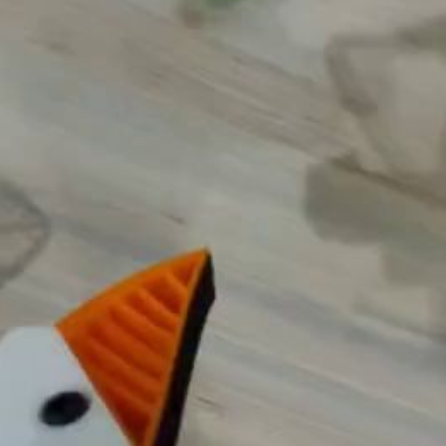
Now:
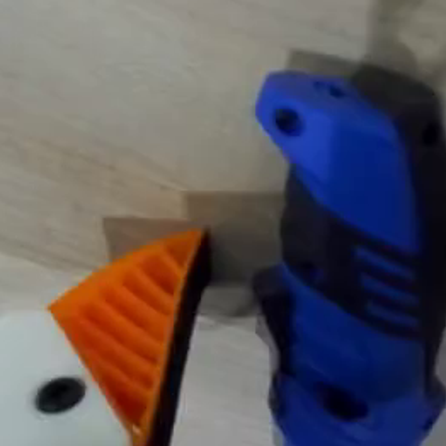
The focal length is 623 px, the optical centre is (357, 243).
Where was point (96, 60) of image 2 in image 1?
out of view
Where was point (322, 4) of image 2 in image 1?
out of view
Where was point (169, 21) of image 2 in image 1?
out of view
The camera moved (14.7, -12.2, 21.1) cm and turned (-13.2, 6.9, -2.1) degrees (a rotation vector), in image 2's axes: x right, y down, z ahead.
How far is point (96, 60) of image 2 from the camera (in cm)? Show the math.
Same point in image 1: out of view, so can't triangulate
Depth by eye ≈ 16.6 cm
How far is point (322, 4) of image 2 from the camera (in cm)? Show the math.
Same point in image 1: out of view, so can't triangulate
Depth by eye ≈ 16.2 cm
